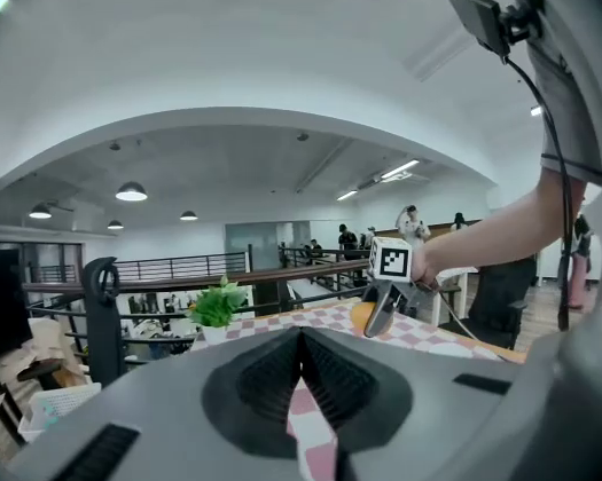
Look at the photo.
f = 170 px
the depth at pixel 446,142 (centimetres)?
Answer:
179.9
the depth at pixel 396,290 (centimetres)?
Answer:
28.8
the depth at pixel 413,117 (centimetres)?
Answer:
160.2
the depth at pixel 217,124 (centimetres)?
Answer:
113.4
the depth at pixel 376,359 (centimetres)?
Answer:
6.4
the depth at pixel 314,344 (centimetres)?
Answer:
9.0
